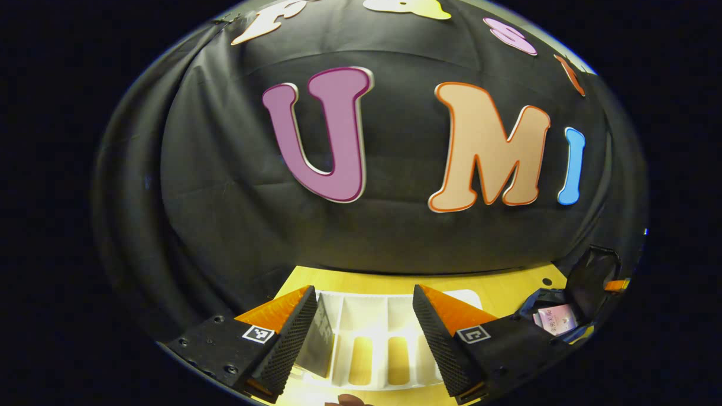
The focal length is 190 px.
Q1. What is the distance between the camera and the point at (240, 239)? Use centimeters. No need to be exact.
A1. I'd estimate 48 cm.

Q2. Please report the distance between the lens and the point at (406, 71). Use centimeters. No need to be exact.
A2. 27 cm, roughly.

Q3. Estimate the distance between the camera and the point at (267, 240). Use centimeters. No need to be exact.
A3. Maybe 51 cm.

Q4. Okay, the point at (258, 256) versus the point at (433, 301): which one's closer to the camera?
A4. The point at (433, 301) is nearer.

Q5. Tell me how far into the scene the point at (379, 163) sits, measured from the camera. Use centimeters. No need to be exact.
A5. The point at (379, 163) sits about 35 cm away.

Q6. Give me the depth of the point at (400, 126). Use centimeters. No need to be exact.
A6. 32 cm, roughly.

Q7. If you stretched a string from the point at (240, 239) straight to the point at (433, 301), how long would it be? Use centimeters. No need to be exact.
A7. It comes to 56 cm.

